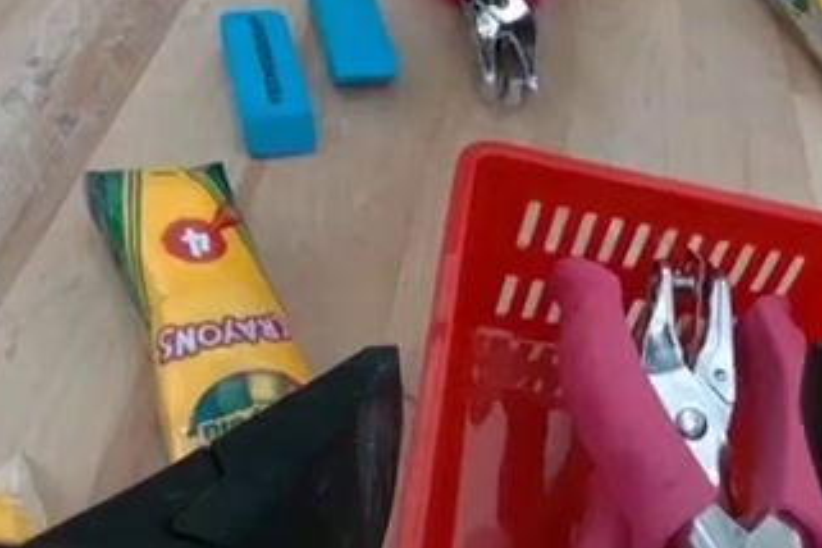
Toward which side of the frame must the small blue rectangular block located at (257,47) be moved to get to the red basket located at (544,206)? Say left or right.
right
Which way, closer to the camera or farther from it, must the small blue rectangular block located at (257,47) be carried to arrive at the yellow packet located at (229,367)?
closer
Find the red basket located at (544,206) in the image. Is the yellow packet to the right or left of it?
left
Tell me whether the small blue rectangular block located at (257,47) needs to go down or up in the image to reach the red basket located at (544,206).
down
